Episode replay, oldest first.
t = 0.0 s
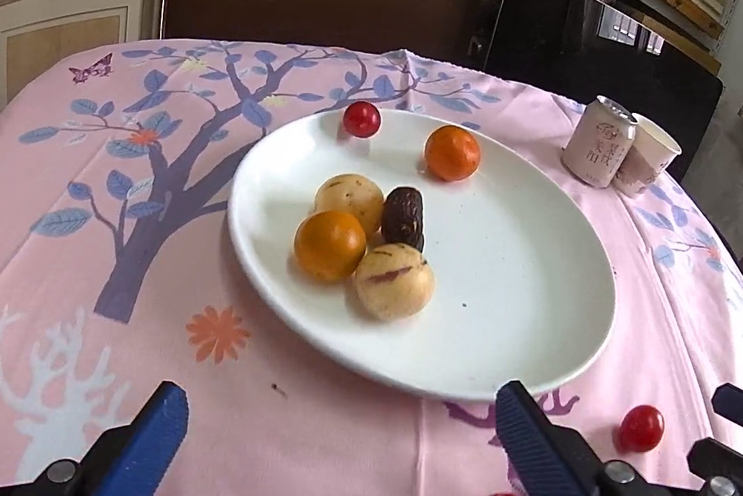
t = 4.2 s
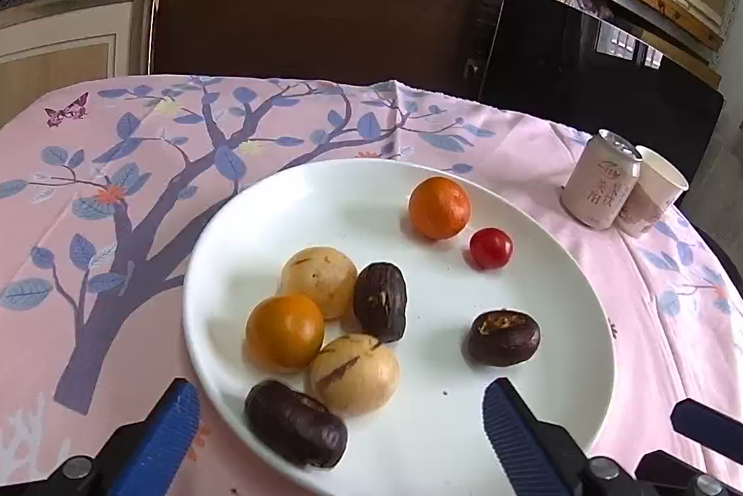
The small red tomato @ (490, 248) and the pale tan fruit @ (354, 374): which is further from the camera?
The small red tomato.
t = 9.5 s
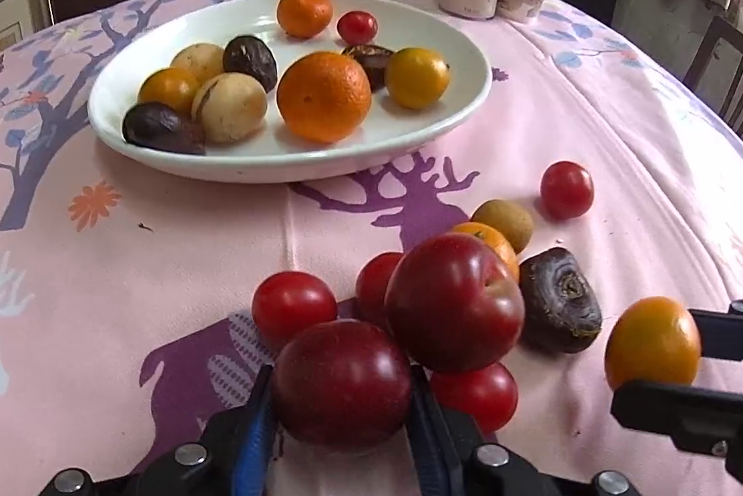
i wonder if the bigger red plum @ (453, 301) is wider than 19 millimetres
Yes.
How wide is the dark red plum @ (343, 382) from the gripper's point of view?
35 millimetres.
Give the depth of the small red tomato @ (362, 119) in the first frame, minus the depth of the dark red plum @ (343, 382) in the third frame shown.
199 millimetres.
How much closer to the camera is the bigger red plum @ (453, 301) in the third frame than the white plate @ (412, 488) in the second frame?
60 millimetres.
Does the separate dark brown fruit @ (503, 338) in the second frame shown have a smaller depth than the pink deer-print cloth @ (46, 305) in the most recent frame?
No.
